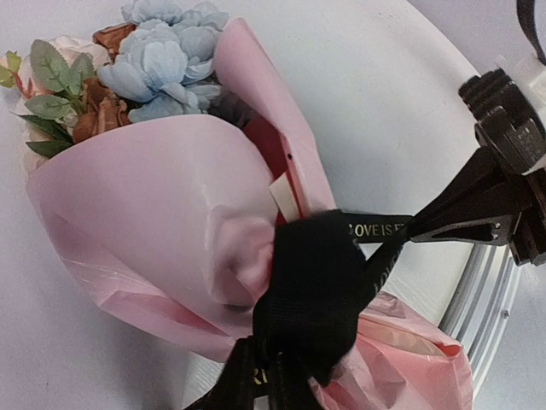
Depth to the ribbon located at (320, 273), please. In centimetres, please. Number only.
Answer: 9.7
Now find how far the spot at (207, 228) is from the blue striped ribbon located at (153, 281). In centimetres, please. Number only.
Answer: not in the image
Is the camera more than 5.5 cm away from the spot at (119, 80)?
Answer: yes
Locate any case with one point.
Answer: not found
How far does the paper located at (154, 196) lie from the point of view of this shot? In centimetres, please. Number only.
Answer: 9.4
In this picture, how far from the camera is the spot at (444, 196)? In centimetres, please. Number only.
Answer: 16.7
